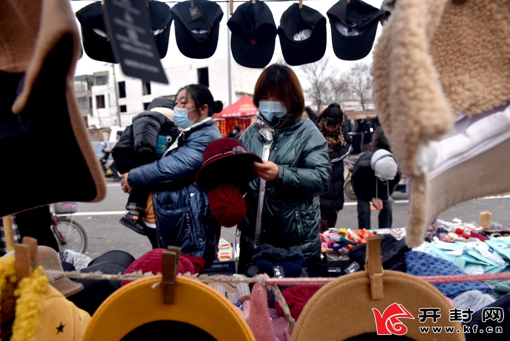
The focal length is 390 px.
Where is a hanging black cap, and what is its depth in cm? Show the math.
Location: (302, 35)
Endpoints: (298, 3), (304, 63)
Size in the image = sqrt((304 - 298)^2 + (63 - 3)^2) = 60 px
True size: about 23.6 cm
Distance = focal length * true size / size in the image = 390 * 23.6 / 60 = 153.4 cm
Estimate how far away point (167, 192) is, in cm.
133.8
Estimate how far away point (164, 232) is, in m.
1.314
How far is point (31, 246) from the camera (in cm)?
61.1
